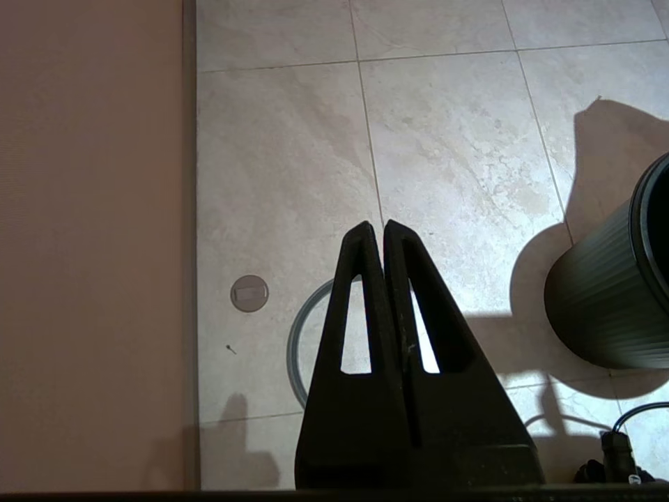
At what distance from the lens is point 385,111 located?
2.726ft

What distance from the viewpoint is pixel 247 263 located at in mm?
732

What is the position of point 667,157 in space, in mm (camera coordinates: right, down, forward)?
(356, -100, 486)

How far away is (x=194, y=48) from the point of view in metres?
0.851

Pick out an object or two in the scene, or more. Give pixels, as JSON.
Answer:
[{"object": "hoop", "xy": [297, 335]}]

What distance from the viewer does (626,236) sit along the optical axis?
1.571 feet

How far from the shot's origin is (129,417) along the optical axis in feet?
1.477

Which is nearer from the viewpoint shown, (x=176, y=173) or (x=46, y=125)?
(x=46, y=125)

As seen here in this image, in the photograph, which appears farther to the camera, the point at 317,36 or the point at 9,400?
the point at 317,36

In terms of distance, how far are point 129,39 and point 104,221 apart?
26.5 centimetres

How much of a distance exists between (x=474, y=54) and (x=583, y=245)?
0.460 meters

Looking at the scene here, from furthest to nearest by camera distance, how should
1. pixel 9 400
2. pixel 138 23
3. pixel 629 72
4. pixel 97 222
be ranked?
pixel 629 72 > pixel 138 23 > pixel 97 222 > pixel 9 400

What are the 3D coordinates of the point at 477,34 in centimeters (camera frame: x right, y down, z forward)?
(27.6, -42.0, 89.3)

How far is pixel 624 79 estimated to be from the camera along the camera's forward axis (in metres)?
0.859

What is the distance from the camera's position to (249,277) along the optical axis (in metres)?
0.724

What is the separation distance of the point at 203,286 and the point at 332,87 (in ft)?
1.405

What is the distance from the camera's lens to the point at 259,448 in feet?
2.103

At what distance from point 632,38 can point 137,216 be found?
0.962 m
